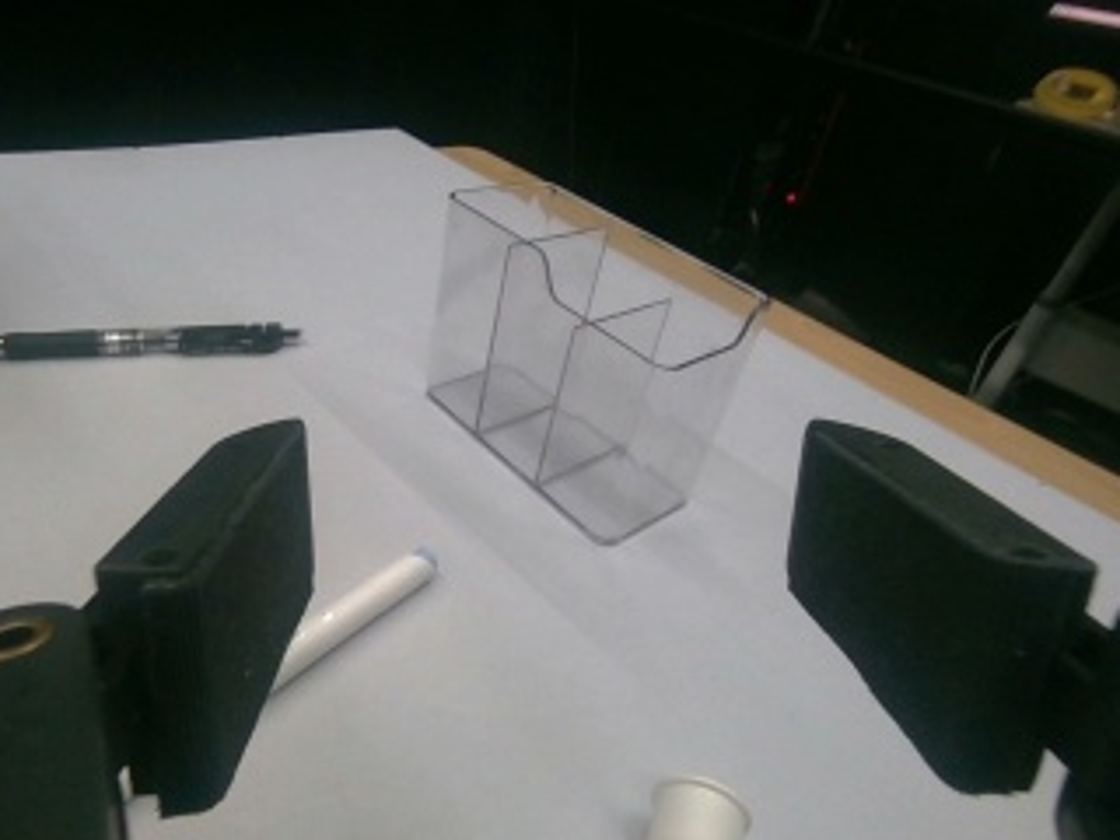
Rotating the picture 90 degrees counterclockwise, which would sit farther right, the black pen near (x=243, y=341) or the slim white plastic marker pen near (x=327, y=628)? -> The slim white plastic marker pen
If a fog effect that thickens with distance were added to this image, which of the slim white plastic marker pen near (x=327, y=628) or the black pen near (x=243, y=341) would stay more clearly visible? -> The slim white plastic marker pen
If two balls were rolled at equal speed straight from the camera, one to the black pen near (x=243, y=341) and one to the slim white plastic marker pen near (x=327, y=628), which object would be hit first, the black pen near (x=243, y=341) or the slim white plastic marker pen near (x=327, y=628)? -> The slim white plastic marker pen
